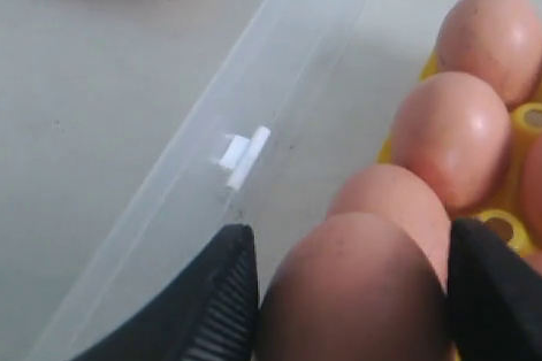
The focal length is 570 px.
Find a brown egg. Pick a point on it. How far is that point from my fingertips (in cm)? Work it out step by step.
Where the fingertips would meet: pixel (350, 266), depth ≈ 12.0 cm
Brown egg: pixel (353, 330), depth ≈ 8.6 cm
Forward = object depth − fingertip depth = 8.6 − 12.0 = -3.4 cm
Right of the fingertips ≈ 0.0 cm
Down from the fingertips ≈ 0.0 cm
Distance = √(forward² + right² + down²) = √((-3.4)² + 0.0² + 0.0²) = 3.4 cm
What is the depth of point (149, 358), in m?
0.068
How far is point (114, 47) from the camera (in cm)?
31.6
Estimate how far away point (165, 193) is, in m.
0.187
